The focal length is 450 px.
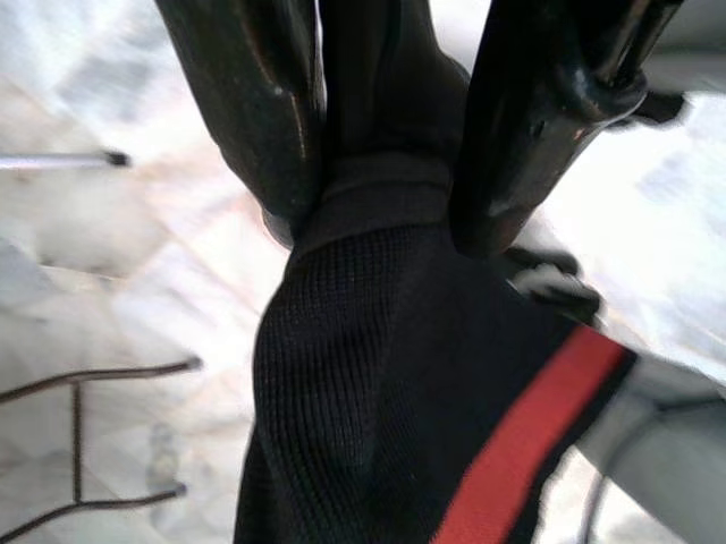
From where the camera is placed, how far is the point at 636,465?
26.8 centimetres

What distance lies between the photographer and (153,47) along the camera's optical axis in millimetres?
787

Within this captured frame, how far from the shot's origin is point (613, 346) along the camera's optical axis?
0.882 feet

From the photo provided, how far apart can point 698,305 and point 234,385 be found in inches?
37.30

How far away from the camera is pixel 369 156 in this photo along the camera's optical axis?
79 mm

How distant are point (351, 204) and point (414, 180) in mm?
13

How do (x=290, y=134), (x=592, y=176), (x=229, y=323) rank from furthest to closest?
(x=229, y=323) → (x=592, y=176) → (x=290, y=134)

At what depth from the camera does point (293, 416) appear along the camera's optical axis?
0.066m

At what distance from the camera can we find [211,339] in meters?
0.985

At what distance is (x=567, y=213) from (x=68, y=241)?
0.980m

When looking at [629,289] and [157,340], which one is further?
[157,340]

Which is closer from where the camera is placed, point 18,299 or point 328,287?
point 328,287

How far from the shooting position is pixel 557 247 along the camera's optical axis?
0.808 meters

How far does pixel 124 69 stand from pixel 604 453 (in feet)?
3.023

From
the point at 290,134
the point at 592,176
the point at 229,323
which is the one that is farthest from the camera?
the point at 229,323

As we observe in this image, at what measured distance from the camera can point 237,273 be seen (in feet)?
3.010

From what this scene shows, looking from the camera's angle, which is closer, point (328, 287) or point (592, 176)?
point (328, 287)

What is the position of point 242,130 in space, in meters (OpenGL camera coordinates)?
(-0.016, 0.020, -0.061)

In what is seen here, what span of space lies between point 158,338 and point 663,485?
96.6cm

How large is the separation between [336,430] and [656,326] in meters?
0.959

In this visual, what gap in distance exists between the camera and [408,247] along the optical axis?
0.073 metres

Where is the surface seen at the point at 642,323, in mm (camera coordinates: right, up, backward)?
(528, -83, -845)

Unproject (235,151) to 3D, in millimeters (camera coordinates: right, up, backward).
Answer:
(-18, 19, -66)
